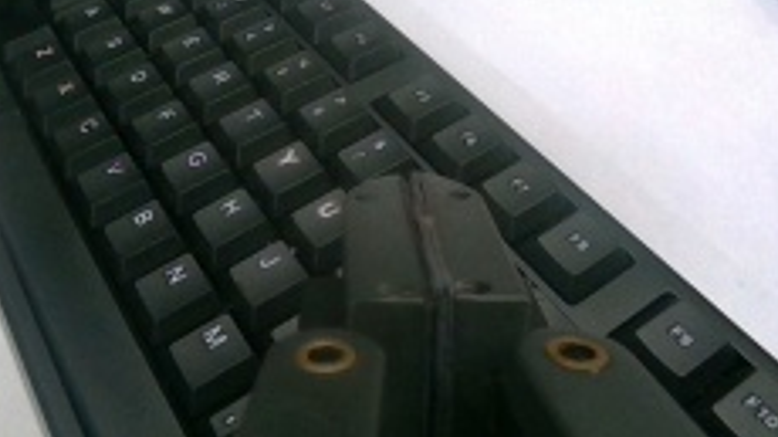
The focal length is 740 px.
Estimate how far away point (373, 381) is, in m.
0.067
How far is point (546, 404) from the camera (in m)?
0.064
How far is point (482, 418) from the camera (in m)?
0.079
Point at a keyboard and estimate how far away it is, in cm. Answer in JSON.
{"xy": [164, 110], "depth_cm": 19.7}
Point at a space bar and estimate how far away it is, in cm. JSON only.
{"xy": [123, 414], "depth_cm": 14.6}
